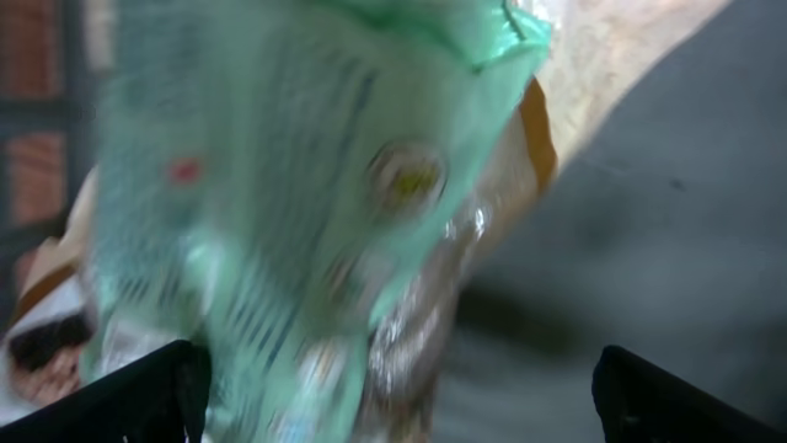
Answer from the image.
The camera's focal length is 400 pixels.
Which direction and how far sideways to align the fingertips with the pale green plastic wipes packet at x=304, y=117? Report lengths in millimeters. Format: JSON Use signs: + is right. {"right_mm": -14}
